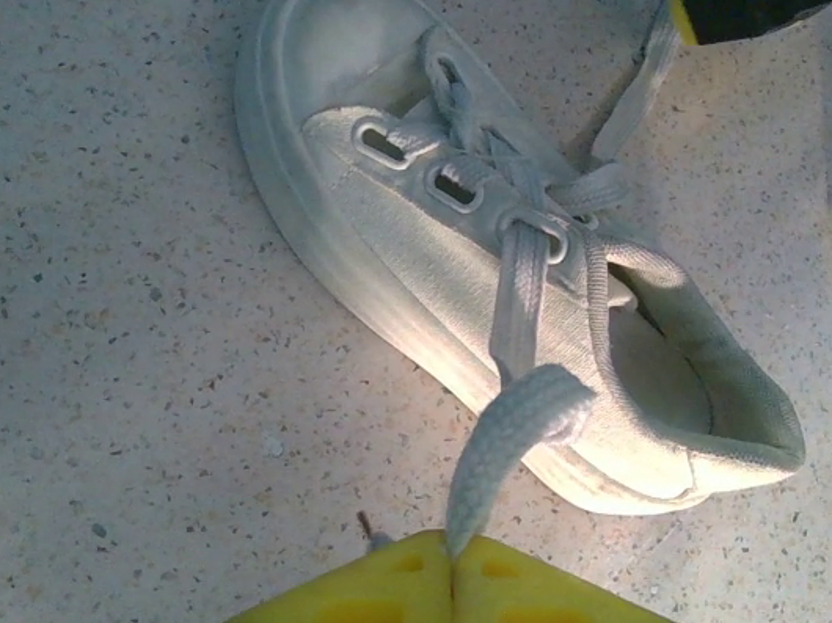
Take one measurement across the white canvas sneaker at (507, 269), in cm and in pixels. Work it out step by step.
True size ≈ 22.4 cm
Opposite edges: (274, 1), (705, 497)
Size in the image = √((705 - 274)² + (497 - 1)²) = 657 px
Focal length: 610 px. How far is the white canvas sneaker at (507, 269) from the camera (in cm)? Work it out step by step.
Depth = focal length · true size / size in the image = 610 · 22.4 / 657 = 20.8 cm
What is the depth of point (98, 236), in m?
0.22
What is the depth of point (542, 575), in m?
0.08
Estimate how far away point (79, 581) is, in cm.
20.6
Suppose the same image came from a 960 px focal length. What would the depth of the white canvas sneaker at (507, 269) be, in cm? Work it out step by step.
Depth = focal length · true size / size in the image = 960 · 22.4 / 657 = 32.7 cm
